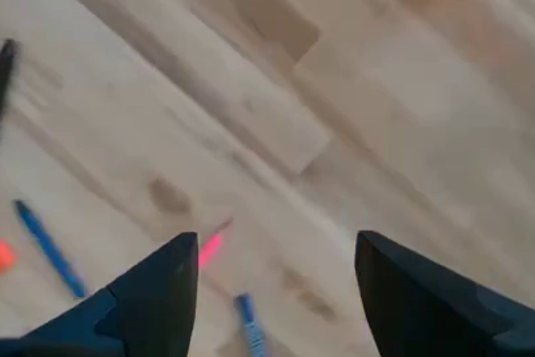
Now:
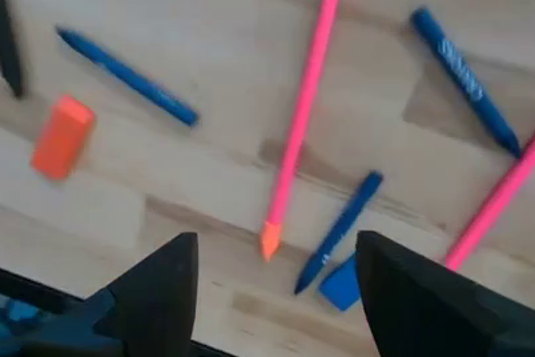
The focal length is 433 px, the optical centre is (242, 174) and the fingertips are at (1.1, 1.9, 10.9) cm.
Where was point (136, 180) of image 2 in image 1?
[26, 313]
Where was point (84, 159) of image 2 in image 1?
out of view
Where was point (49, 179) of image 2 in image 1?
out of view
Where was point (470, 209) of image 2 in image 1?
out of view
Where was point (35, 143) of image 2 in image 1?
out of view
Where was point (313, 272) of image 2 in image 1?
out of view
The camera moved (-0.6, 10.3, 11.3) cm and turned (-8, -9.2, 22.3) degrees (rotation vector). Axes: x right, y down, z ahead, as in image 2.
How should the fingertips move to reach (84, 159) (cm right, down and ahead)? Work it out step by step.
Same point in image 1: out of view, so can't triangulate
Depth by eye ≈ 25.6 cm
Right of the camera = (x - centre x) · depth / focal length = (84 - 242) · 25.6 / 433 = -9.3 cm
Down from the camera = (y - centre y) · depth / focal length = (159 - 174) · 25.6 / 433 = -0.9 cm
Offset = (right, down, depth) - fingertips = (-9.3, -0.9, 25.6) - (1.1, 1.9, 10.9) = (-10.4, -2.8, 14.7) cm
Would closing now pinch that exact spot? no
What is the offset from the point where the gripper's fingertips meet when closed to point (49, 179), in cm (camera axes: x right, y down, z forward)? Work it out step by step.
Same point in image 1: out of view, so can't triangulate
Depth by eye ≈ 26.5 cm
Right of the camera = (x - centre x) · depth / focal length = (49 - 242) · 26.5 / 433 = -11.8 cm
Down from the camera = (y - centre y) · depth / focal length = (179 - 174) · 26.5 / 433 = 0.3 cm
Offset = (right, down, depth) - fingertips = (-11.8, 0.3, 26.5) - (1.1, 1.9, 10.9) = (-12.9, -1.6, 15.6) cm
Would closing now pinch that exact spot? no
